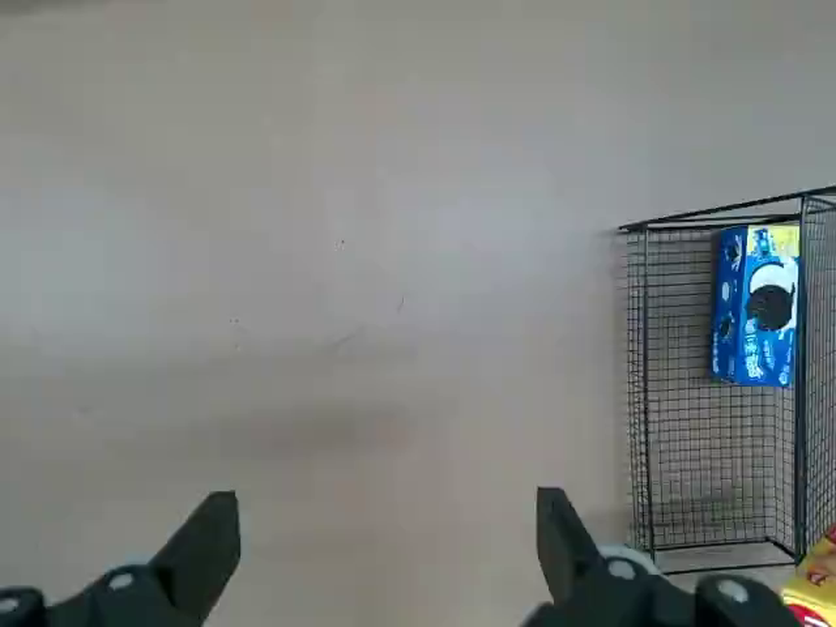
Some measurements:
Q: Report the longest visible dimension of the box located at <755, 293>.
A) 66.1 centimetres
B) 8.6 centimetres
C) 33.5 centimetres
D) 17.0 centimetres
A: D) 17.0 centimetres
